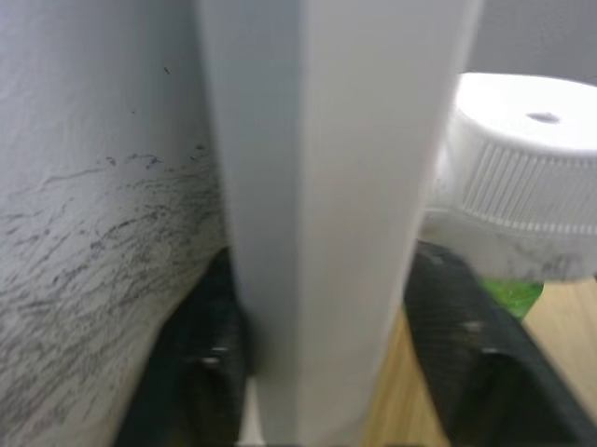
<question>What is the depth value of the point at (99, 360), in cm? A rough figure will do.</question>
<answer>8 centimetres</answer>
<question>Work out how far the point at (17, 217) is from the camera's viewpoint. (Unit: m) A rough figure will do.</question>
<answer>0.06 metres</answer>
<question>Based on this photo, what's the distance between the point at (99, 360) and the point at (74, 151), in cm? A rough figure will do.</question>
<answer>5 centimetres</answer>
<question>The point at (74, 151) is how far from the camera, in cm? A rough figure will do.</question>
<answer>6 centimetres</answer>
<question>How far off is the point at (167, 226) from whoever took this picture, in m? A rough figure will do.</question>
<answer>0.08 metres</answer>
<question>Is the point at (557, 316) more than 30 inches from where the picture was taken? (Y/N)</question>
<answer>N</answer>
